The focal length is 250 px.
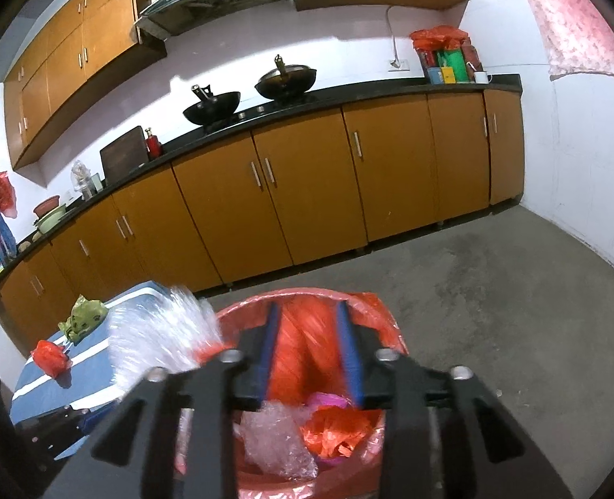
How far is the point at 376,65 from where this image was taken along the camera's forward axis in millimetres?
1224

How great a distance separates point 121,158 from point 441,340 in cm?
203.0

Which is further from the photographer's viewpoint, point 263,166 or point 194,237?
point 194,237

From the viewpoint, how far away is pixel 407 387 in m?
0.06

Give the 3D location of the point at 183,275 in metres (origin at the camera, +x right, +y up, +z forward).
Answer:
(-0.638, -0.135, 1.170)

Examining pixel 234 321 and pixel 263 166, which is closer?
pixel 234 321

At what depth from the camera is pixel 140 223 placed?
3.312 feet

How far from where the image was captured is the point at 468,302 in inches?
30.81

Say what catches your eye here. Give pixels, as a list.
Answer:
- bin [278, 441]
- white wall [585, 166]
- red plastic bag [305, 348]

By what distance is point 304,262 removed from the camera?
1241 mm

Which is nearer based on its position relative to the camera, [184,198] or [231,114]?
[184,198]

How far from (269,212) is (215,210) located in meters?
0.24

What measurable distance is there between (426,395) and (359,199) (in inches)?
42.23

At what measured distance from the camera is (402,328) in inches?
31.54

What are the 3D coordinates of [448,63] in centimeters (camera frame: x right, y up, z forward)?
(89.1, 117.7, 105.0)

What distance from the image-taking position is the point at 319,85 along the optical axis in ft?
4.20

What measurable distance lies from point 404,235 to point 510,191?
0.78 meters

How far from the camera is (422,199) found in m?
1.10
